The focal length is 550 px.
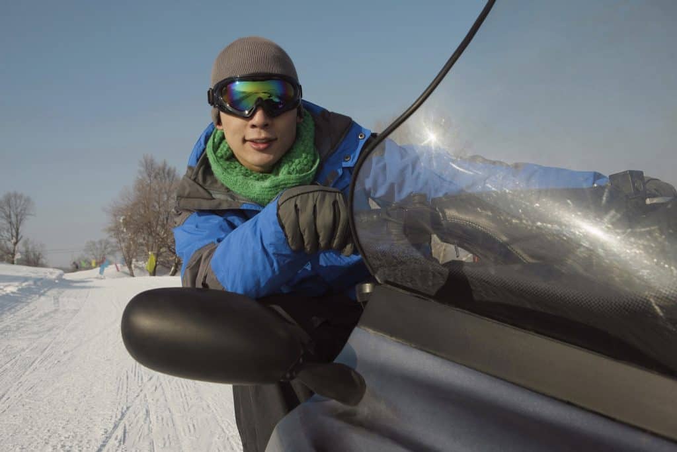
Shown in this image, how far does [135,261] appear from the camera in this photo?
172 ft

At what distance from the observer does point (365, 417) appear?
934mm

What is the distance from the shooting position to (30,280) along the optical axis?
656 inches

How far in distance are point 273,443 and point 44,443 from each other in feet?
10.1

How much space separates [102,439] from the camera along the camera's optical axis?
3.48 m

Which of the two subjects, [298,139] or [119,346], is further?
[119,346]

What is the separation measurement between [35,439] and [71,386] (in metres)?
1.42

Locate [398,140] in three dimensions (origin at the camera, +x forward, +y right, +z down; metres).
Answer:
(1.12, 0.12, -0.17)

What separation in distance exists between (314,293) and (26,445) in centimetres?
238

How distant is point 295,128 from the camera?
2.57 m

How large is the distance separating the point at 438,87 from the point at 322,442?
2.22 ft

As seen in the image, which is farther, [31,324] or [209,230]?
[31,324]

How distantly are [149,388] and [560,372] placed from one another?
4.67 meters

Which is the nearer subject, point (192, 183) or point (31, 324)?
point (192, 183)

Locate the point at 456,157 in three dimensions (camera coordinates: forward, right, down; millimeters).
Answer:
(1038, 224, -130)

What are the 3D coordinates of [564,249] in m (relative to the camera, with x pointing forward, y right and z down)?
(0.90, 0.37, 0.04)

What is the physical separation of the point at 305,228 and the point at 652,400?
2.75 feet

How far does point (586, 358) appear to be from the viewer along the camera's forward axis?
82 cm

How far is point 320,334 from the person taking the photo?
1.92m

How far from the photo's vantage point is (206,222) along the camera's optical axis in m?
2.42

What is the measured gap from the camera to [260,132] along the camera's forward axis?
95.6 inches

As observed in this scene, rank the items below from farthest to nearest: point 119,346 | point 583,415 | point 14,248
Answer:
point 14,248, point 119,346, point 583,415

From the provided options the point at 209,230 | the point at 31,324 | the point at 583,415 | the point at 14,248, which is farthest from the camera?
the point at 14,248
